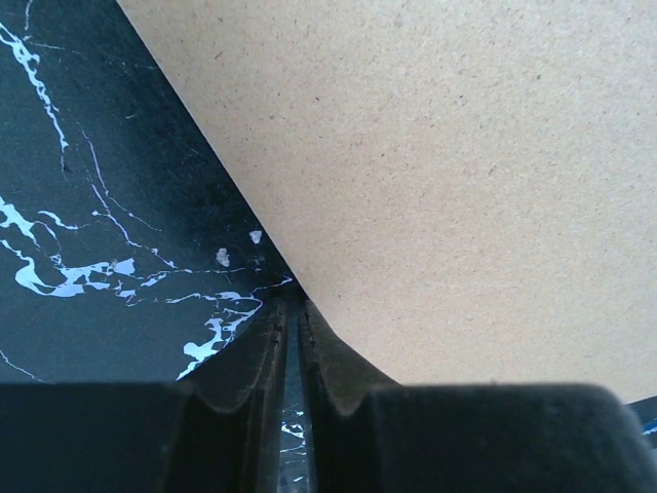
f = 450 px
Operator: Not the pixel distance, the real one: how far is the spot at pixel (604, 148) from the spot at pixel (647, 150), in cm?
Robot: 1.6 cm.
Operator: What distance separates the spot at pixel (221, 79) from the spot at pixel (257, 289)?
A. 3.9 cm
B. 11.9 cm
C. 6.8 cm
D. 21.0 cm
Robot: C.
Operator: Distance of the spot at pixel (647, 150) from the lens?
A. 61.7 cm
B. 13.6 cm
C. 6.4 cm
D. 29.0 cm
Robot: B.
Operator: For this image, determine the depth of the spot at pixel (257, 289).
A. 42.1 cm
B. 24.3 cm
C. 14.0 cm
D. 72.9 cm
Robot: C.
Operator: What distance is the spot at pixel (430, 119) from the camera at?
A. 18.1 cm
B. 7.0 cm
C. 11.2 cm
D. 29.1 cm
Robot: C.
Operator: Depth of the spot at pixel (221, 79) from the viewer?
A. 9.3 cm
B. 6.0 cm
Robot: A.
